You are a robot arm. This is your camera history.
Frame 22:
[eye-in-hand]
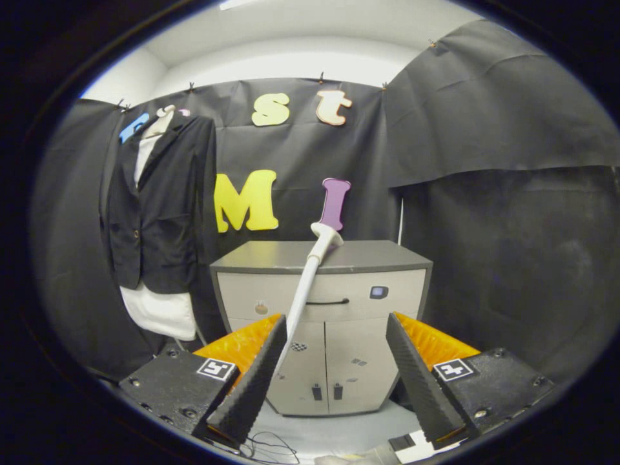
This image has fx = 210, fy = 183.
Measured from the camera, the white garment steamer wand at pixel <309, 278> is 379 mm away.
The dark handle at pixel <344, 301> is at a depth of 423 mm.
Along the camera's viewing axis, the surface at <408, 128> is 679 mm out.
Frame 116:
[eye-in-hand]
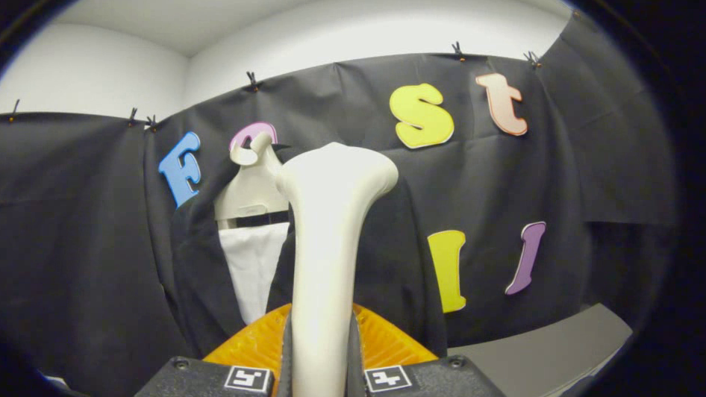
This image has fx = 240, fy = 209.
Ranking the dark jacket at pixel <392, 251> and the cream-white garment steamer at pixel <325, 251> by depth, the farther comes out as the dark jacket.
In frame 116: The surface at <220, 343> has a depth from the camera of 261 mm.
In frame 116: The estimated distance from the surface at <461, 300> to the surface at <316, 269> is 707 mm.
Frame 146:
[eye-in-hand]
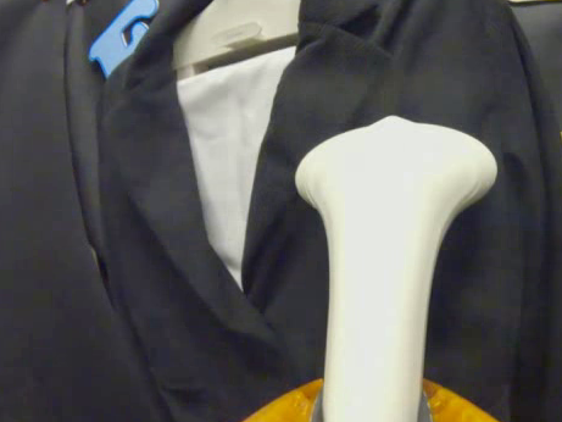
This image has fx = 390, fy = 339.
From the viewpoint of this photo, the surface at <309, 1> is 249 mm away.
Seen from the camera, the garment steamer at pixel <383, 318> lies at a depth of 115 mm.
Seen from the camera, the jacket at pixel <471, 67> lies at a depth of 216 mm.
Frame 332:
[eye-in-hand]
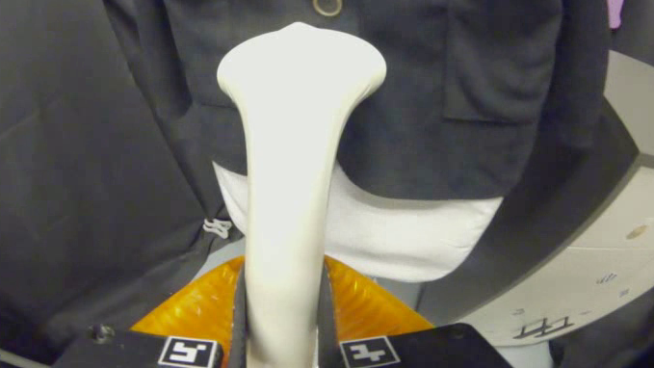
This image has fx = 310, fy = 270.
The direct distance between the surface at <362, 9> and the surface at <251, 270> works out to 202 mm.
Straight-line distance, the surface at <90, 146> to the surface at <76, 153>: 53 mm.
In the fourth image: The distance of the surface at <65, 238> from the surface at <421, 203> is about 1131 mm.
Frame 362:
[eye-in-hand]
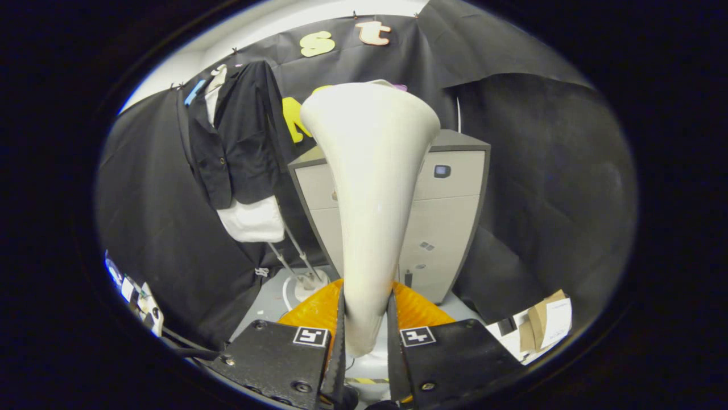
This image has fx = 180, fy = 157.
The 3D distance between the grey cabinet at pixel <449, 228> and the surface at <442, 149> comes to 278 mm.
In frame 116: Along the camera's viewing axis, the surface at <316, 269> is 116 mm out.
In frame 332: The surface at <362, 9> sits 187 mm from the camera.
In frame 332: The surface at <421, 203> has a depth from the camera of 304 mm.
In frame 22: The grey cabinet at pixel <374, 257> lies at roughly 486 mm from the camera.
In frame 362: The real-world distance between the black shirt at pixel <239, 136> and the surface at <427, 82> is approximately 912 mm.
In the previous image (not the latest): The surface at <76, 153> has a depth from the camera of 708 mm.
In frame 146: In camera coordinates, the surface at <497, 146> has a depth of 210 mm.
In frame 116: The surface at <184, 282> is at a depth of 274 mm.
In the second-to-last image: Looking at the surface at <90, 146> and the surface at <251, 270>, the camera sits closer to the surface at <251, 270>.
